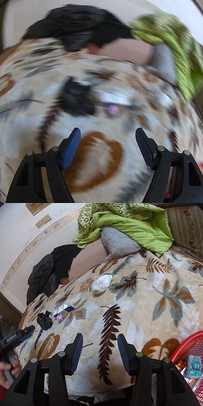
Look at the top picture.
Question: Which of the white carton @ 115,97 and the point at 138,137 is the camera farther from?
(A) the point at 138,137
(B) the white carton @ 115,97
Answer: (B)

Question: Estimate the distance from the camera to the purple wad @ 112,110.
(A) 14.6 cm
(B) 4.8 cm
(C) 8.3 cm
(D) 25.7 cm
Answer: (D)

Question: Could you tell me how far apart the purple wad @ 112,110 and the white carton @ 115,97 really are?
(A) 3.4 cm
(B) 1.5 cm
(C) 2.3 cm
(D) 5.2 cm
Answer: (A)

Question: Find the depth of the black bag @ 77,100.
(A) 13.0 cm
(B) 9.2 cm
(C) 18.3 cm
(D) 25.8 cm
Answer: (D)

